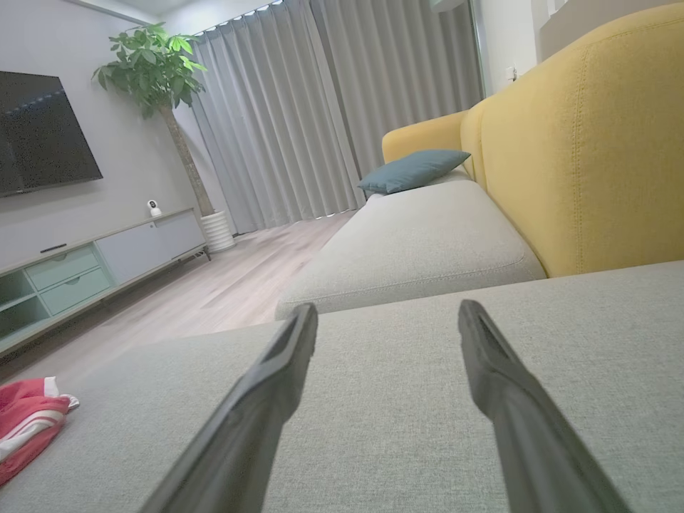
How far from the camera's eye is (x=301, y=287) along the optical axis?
76.5 cm

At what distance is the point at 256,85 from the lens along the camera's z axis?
3.909 metres

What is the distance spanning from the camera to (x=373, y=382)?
12.25 inches

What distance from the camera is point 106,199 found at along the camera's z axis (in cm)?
293.0

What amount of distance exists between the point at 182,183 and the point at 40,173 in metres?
1.332

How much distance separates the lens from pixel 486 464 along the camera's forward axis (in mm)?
201

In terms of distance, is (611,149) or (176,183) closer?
(611,149)

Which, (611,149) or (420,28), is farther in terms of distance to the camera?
(420,28)

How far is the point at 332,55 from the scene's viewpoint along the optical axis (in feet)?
11.852

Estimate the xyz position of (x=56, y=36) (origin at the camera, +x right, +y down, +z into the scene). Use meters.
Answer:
(-2.094, -1.616, 2.837)

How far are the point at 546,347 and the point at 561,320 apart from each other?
0.051 metres

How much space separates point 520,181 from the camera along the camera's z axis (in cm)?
78.3

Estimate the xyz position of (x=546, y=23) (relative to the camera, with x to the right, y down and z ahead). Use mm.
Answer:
(822, -945, 1380)

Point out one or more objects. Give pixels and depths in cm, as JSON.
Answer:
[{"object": "grey sofa seat", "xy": [640, 370], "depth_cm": 23.1}]

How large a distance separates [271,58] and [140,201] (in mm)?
1912

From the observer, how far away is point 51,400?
42.5 centimetres

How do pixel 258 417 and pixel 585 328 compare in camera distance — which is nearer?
pixel 258 417

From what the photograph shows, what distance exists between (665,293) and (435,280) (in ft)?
1.181
